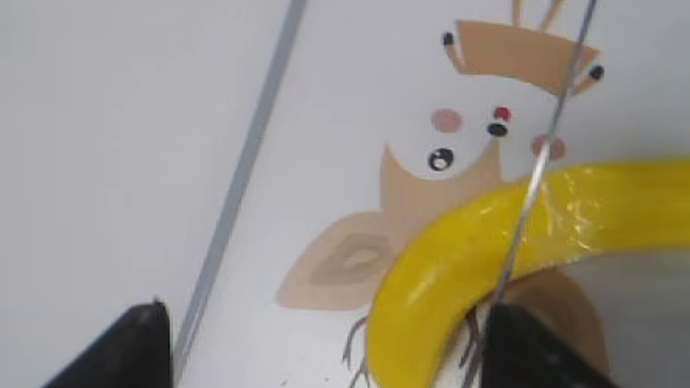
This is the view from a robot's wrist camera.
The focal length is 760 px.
Question: How far laterally do the gripper fingers have to travel to be aligned with the banana @ (555, 237)? Report lengths in cm.
Answer: 8.8 cm right.

Question: Euclidean distance, fingertips → the blade @ (528, 208)? Report lengths in cm.
Answer: Roughly 18.5 cm.

Question: how far till the fingertips are even with the banana @ (555, 237)
Report lengths in cm.
Answer: Roughly 15.5 cm.

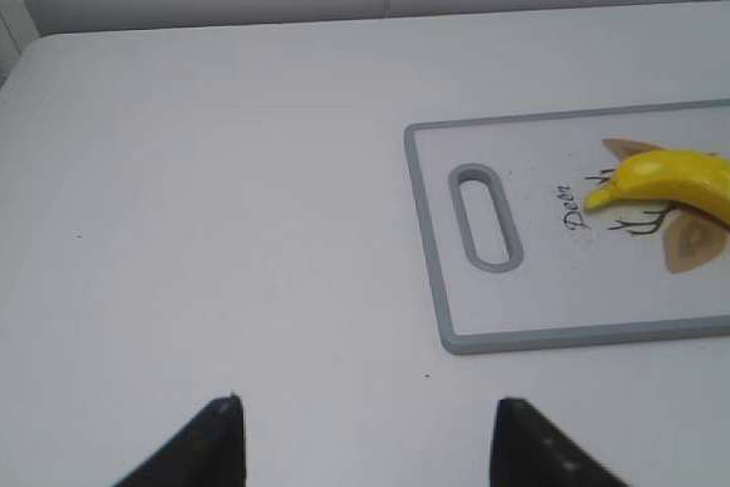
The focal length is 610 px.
Question: How far laterally do the gripper fingers have to travel to be aligned with the board @ (552, 335)? Report lengths in cm.
Answer: 12.0 cm right.

Question: how far till the fingertips are even with the board @ (552, 335)
Report lengths in cm.
Answer: Roughly 24.9 cm.

